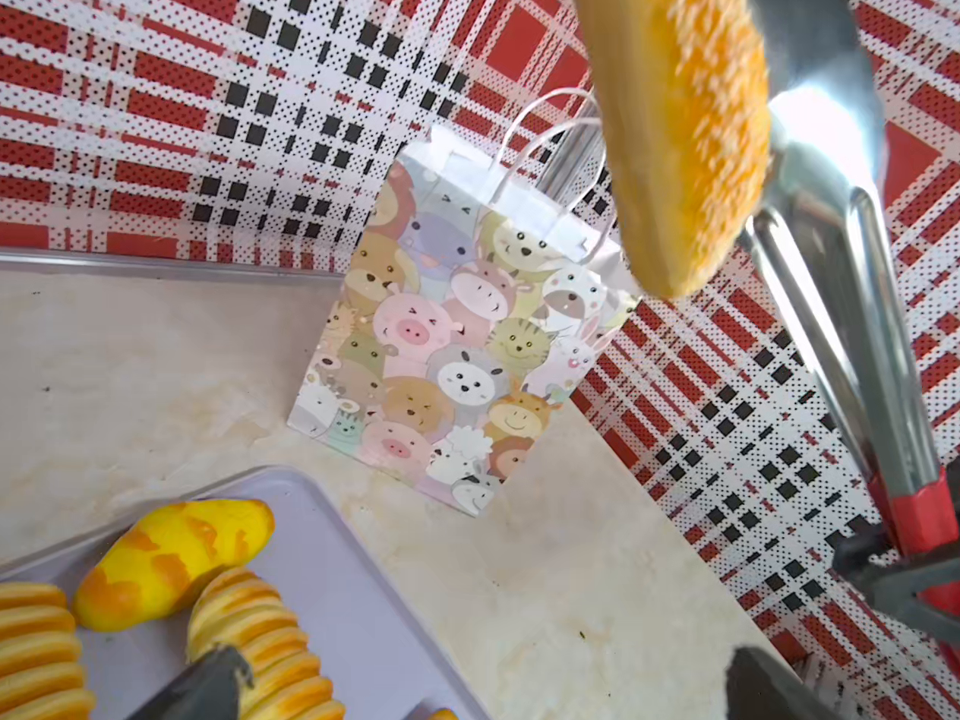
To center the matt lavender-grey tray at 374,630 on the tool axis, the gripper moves 0.080 m left and 0.245 m down.
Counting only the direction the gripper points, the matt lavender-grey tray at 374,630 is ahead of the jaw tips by 0.213 m.
